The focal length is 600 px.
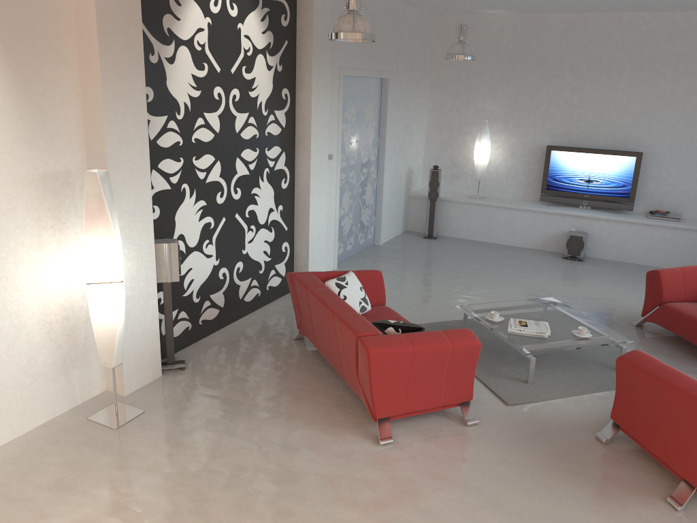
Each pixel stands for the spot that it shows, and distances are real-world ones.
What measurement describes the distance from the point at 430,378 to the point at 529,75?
674cm

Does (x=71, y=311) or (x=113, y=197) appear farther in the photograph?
(x=71, y=311)

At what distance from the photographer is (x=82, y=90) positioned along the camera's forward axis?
4.09 m

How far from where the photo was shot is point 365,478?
3.80 m

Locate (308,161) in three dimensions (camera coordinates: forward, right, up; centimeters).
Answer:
(665, -45, 111)

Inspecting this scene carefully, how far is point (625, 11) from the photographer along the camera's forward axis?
28.1 feet

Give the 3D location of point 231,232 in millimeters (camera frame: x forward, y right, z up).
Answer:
(5871, -1142, 281)

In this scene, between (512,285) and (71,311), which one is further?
(512,285)

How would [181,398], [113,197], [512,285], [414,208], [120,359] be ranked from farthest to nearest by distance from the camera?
1. [414,208]
2. [512,285]
3. [181,398]
4. [120,359]
5. [113,197]

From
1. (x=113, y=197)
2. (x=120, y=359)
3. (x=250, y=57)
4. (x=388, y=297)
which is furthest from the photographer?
(x=388, y=297)

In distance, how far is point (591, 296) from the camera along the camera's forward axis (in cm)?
734

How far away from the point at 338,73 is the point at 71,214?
4.08 meters

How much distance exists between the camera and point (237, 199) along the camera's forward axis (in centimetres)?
588

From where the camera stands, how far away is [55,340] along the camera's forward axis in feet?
13.9

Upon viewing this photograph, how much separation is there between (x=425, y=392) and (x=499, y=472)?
73 cm

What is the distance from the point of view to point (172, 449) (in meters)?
4.02

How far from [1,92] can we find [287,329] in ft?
10.8

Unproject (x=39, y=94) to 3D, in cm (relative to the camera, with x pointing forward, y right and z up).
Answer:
(384, -196, 106)

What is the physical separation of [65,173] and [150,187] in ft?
2.05

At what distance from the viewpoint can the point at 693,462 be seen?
142 inches

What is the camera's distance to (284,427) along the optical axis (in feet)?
14.2

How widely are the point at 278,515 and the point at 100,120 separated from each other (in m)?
2.79

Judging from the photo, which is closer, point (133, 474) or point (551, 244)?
point (133, 474)
